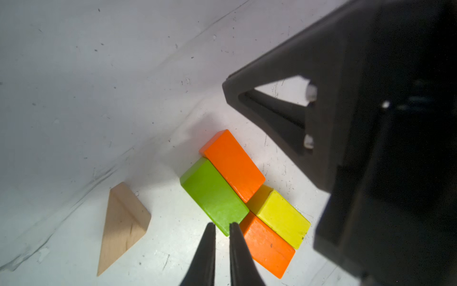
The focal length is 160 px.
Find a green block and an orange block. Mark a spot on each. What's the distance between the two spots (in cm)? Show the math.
Green block: pixel (202, 181), depth ≈ 13.5 cm
Orange block: pixel (222, 150), depth ≈ 14.1 cm
Difference across the image ≈ 2.9 cm
Depth difference = 14.1 - 13.5 = 0.6 cm
Total distance = sqrt(difference across the image^2 + depth difference^2) = sqrt(2.9^2 + 0.6^2) = 3.0 cm
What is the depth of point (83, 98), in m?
0.136
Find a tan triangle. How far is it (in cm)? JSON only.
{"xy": [127, 219], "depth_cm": 11.8}
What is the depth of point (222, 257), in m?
0.169
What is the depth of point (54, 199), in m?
0.129
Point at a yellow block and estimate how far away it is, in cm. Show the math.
Position in the image: (269, 206)
Edge pixels: (270, 227), (290, 204)
Size in the image = sqrt((290 - 270)^2 + (227 - 204)^2) = 30 px
Actual size ≈ 2.9 cm
Distance from the camera = focal length * actual size / size in the image = 160 * 2.9 / 30 = 15.5 cm
